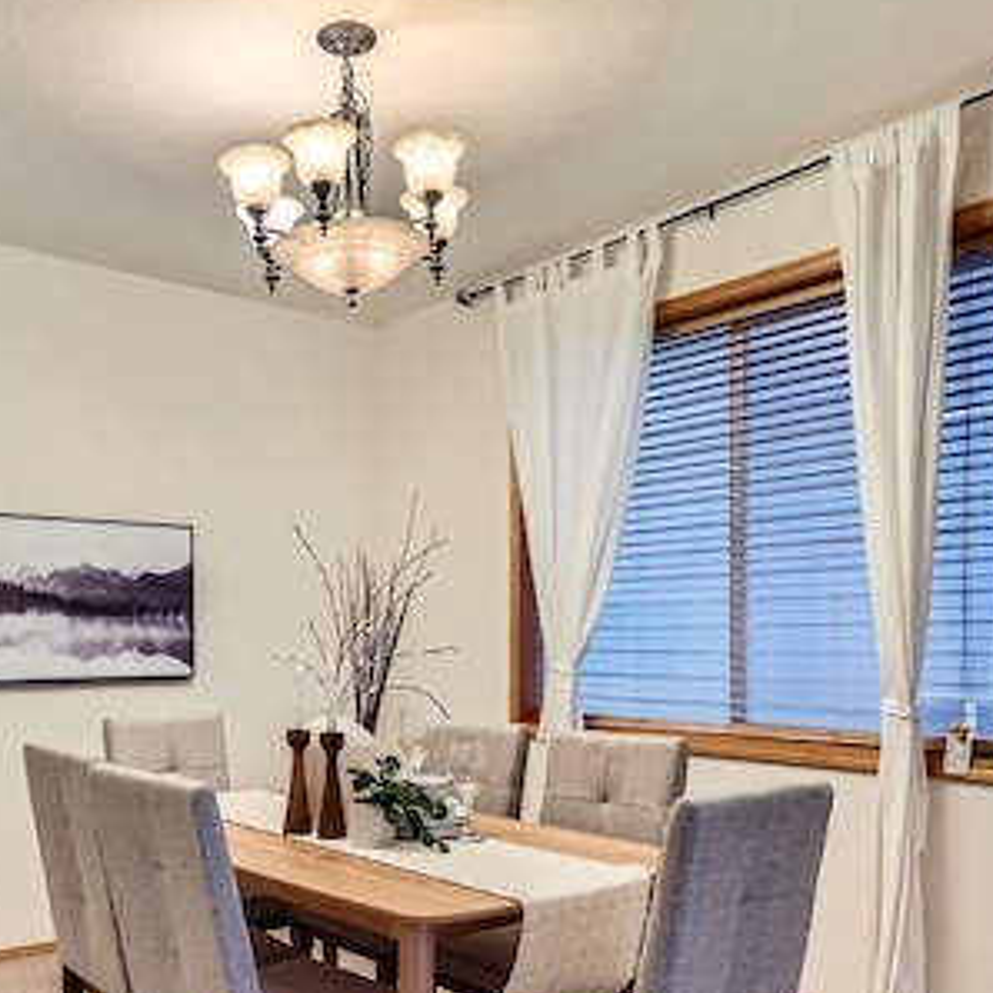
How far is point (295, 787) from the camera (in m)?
2.678
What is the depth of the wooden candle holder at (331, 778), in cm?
261.9
